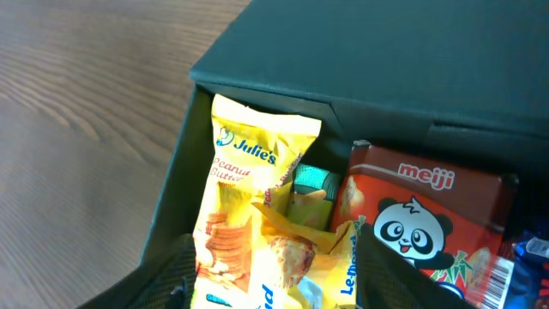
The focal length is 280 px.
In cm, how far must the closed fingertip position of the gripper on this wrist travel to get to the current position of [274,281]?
3.2

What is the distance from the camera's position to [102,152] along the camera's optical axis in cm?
29.5

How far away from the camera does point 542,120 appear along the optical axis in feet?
0.295

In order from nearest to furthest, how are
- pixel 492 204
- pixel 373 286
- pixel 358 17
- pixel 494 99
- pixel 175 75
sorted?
pixel 373 286 < pixel 494 99 < pixel 492 204 < pixel 358 17 < pixel 175 75

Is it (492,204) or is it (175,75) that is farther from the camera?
(175,75)

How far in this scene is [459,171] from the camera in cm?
12.6

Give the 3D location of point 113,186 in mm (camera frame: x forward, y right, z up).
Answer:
(279, -160, -34)

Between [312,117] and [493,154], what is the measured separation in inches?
3.08

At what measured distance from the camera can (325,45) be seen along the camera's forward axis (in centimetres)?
13.8

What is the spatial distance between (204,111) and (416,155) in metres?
0.115

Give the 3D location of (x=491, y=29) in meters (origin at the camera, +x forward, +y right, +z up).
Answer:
(0.119, 0.095, 0.054)

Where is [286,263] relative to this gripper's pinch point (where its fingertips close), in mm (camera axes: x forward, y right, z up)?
(25, 7, -13)

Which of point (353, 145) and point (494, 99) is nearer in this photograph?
point (494, 99)

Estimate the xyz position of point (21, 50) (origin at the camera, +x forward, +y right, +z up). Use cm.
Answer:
(40.6, -36.9, 15.1)

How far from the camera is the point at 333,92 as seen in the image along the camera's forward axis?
0.119 metres

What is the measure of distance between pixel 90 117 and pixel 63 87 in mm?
76

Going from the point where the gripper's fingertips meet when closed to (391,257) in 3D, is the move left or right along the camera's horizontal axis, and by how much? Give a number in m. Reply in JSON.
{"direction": "right", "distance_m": 0.033}

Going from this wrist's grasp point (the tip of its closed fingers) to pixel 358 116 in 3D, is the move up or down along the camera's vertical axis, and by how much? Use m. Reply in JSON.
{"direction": "up", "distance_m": 0.051}

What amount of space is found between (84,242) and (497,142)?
1.125ft

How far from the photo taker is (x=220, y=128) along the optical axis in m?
0.158

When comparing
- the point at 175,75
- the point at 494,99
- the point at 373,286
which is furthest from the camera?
the point at 175,75

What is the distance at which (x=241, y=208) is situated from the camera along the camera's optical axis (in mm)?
152

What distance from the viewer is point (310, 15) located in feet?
0.517

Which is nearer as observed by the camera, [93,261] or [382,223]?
[382,223]

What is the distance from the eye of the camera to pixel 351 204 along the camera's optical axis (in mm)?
145

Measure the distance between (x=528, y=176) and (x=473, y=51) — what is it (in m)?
0.059

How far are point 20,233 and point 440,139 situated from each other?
1.445ft
